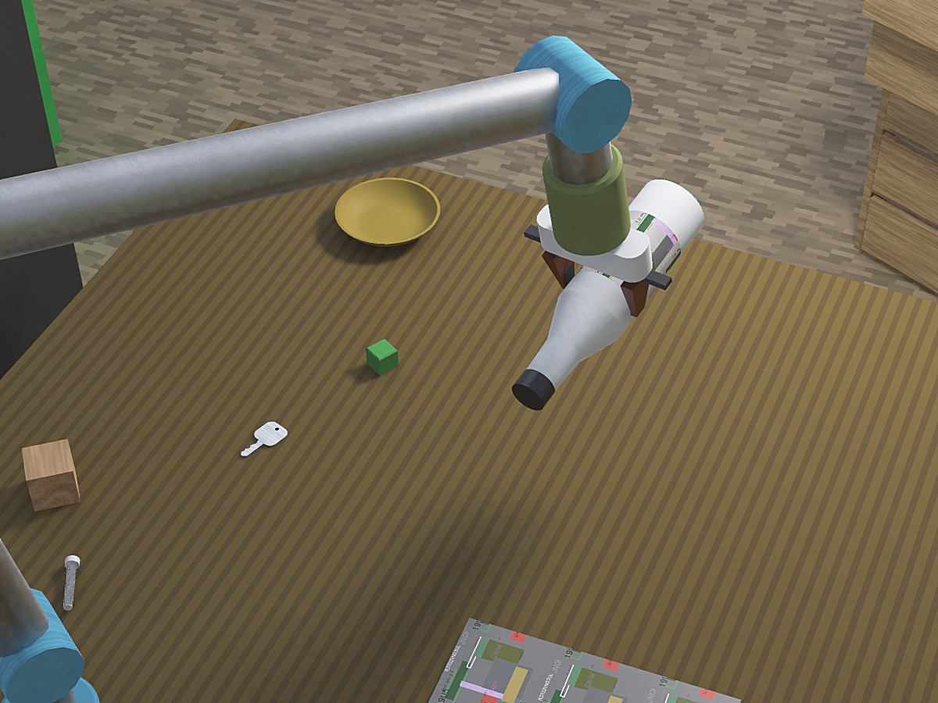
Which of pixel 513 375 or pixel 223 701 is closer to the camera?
pixel 223 701

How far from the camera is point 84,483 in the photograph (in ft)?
5.190

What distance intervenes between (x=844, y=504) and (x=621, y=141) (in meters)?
1.864

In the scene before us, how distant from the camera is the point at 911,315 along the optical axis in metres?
1.730

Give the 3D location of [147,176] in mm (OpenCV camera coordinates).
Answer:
(-199, -108, 1089)

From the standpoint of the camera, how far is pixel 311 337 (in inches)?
67.62

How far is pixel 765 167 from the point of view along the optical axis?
3.275m

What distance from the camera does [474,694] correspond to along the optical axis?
1397 mm

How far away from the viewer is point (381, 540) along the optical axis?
1.529 m

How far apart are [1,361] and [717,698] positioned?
114.1 cm

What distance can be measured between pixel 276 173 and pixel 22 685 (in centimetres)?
43.3

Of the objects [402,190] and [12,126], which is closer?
[402,190]

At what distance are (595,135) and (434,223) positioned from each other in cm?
55.5

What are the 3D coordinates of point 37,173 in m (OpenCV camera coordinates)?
(-0.263, -0.109, 1.074)

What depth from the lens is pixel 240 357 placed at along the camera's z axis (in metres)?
1.699

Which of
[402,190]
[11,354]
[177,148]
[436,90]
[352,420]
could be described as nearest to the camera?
[177,148]

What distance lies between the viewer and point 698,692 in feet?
4.582
